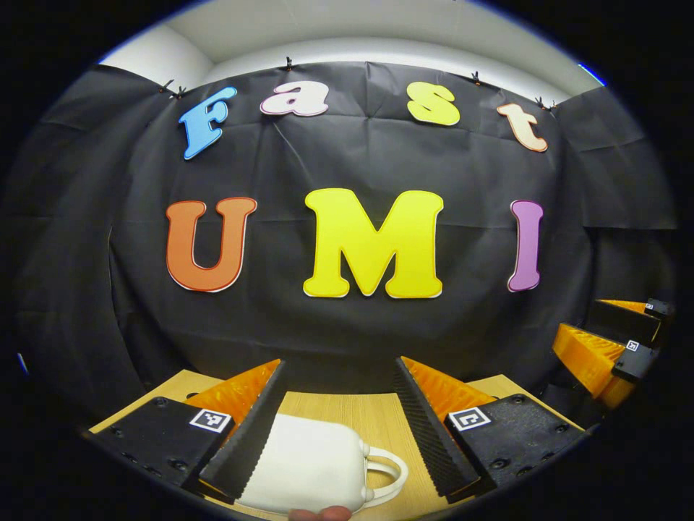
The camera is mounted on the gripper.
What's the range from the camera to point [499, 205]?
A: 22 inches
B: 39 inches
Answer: A
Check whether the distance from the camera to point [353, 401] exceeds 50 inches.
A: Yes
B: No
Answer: B
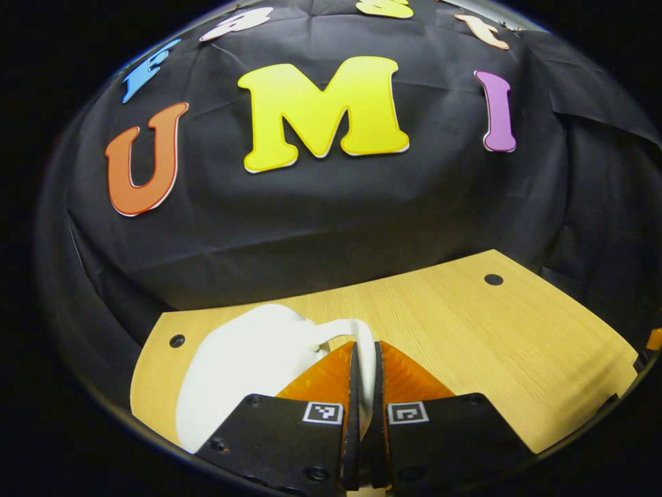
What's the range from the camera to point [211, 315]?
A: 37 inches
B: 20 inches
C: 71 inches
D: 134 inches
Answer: B
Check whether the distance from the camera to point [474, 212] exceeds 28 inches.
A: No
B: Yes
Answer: A
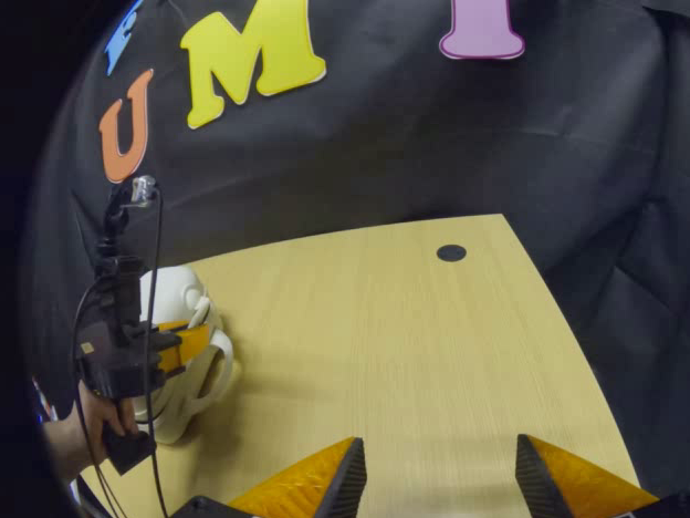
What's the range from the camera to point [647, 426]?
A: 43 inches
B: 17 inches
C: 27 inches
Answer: C
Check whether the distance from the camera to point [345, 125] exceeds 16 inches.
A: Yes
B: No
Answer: A
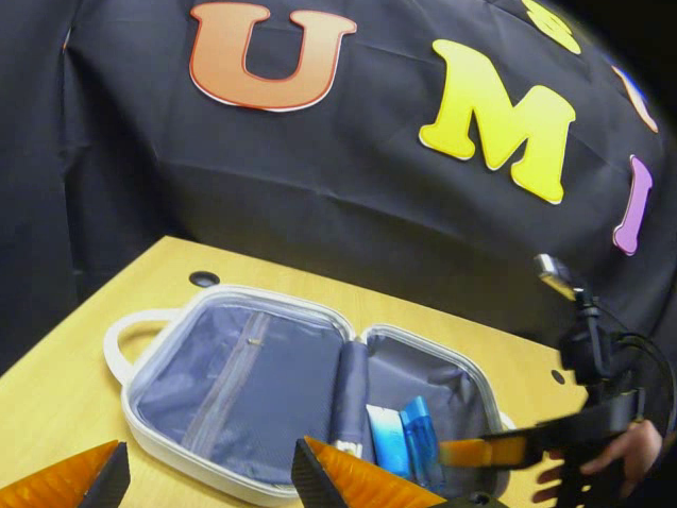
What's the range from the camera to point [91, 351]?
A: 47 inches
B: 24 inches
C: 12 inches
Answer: C
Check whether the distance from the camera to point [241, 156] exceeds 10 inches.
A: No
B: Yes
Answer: B
